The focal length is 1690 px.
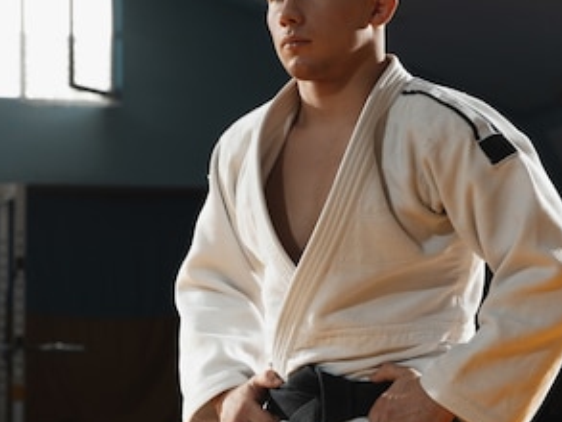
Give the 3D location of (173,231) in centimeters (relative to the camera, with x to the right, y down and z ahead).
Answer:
(-91, 17, 1434)

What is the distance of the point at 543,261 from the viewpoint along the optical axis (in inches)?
108

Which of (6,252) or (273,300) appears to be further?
(6,252)

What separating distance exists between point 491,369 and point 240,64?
11.1m

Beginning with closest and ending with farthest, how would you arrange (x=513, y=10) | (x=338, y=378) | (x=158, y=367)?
(x=338, y=378)
(x=513, y=10)
(x=158, y=367)

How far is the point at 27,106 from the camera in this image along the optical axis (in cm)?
1320

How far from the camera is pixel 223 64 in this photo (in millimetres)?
13634

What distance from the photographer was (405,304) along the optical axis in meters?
2.92

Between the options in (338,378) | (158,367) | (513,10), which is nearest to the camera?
(338,378)

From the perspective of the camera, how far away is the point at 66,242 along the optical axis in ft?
46.3

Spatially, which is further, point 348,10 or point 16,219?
point 16,219

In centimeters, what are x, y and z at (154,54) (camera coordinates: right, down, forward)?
(-100, -124, 1349)

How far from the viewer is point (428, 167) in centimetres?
290

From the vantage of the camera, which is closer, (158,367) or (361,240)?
(361,240)

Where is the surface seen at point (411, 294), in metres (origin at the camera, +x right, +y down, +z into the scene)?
(0.23, 0.14, 2.93)

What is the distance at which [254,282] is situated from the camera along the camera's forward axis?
319 cm

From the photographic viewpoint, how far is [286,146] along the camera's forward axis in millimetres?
3165

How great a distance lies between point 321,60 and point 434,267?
1.39ft

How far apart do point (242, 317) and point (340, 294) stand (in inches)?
12.1

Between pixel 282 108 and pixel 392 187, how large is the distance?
339 mm

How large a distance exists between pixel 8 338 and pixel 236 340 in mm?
10530

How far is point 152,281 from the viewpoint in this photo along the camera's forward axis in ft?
46.8

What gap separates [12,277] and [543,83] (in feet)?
14.2
